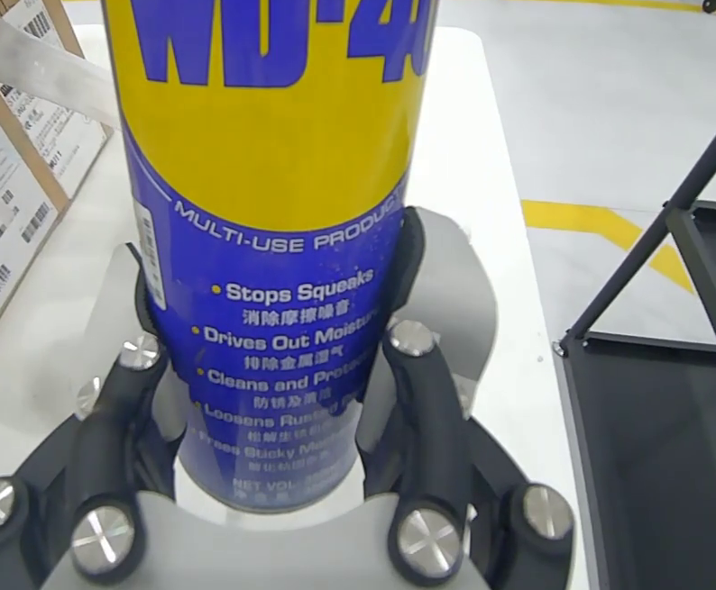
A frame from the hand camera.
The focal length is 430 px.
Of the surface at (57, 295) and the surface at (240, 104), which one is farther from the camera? The surface at (57, 295)
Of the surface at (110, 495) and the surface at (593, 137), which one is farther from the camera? The surface at (593, 137)
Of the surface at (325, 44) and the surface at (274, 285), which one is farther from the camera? The surface at (274, 285)
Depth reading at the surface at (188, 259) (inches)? 3.0 inches
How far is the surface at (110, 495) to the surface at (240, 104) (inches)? 2.4 inches
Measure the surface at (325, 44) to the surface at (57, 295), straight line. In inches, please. 11.0 inches
